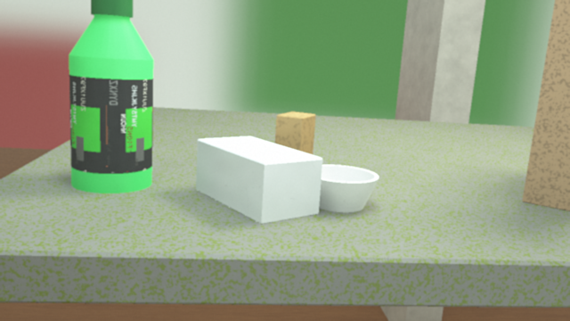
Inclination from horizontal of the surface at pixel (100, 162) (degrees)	90 degrees
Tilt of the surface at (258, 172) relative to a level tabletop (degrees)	90 degrees
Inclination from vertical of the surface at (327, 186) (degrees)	17 degrees
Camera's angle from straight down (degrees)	78 degrees
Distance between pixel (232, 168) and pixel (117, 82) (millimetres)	104 mm
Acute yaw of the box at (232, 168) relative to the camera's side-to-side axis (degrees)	53 degrees
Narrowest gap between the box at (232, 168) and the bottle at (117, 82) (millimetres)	37 mm
